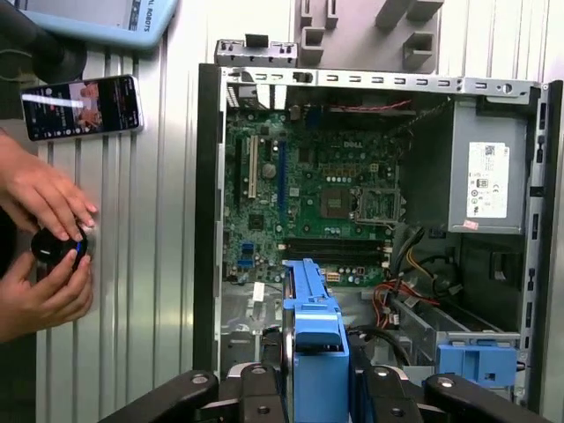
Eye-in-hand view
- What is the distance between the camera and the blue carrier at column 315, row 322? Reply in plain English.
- Measured from the camera, the blue carrier at column 315, row 322 is 14 cm away.
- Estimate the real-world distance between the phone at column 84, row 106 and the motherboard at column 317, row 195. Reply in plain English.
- Taking depth into account, the phone at column 84, row 106 and the motherboard at column 317, row 195 are 35 cm apart.
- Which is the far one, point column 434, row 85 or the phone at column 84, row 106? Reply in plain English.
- Of the two, point column 434, row 85 and the phone at column 84, row 106, the farther is the phone at column 84, row 106.
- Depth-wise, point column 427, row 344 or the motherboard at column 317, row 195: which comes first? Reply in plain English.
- Out of point column 427, row 344 and the motherboard at column 317, row 195, closest to the camera is point column 427, row 344.
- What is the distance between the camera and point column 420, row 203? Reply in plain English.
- The camera's distance to point column 420, row 203 comes out to 43 cm.
